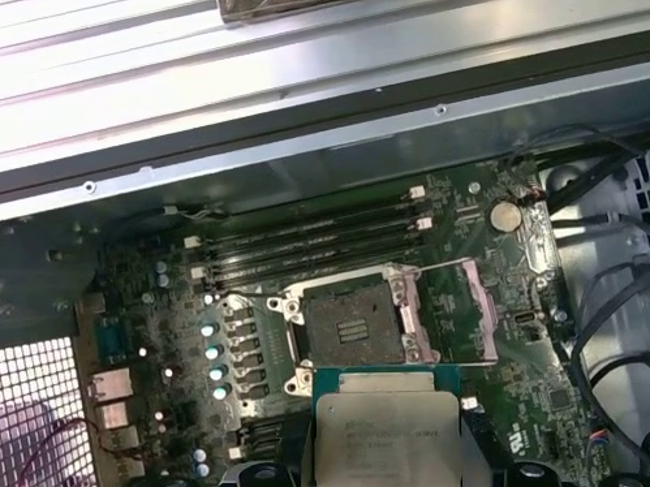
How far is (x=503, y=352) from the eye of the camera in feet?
1.082

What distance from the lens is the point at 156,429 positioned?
13.42 inches

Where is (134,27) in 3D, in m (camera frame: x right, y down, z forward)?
(-0.141, -0.161, 0.389)

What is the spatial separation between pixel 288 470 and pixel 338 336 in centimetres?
22.2

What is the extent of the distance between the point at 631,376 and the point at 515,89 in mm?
245

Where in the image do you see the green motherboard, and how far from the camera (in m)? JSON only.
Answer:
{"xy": [177, 284], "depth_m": 0.349}

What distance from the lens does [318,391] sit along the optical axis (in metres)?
0.155

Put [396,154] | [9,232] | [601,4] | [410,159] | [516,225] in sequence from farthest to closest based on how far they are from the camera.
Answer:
[601,4] → [516,225] → [410,159] → [396,154] → [9,232]

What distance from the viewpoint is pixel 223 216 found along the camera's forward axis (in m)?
0.348

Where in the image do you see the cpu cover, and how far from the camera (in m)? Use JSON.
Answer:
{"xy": [482, 310], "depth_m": 0.329}

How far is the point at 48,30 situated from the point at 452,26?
0.298 m

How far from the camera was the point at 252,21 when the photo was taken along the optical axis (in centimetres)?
38.3

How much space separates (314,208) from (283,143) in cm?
14.7

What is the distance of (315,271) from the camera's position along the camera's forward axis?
34.1 centimetres

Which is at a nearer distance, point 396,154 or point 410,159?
point 396,154

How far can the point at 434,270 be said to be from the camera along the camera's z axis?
336mm

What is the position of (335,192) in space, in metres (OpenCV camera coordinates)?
(0.007, -0.034, 0.343)

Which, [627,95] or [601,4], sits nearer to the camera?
[627,95]

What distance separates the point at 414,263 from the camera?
337 millimetres
